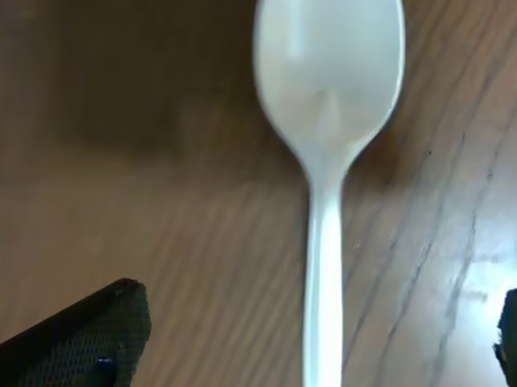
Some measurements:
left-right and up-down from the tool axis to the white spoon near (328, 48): 0.002 m right and 0.048 m up
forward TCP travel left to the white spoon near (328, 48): 0.045 m
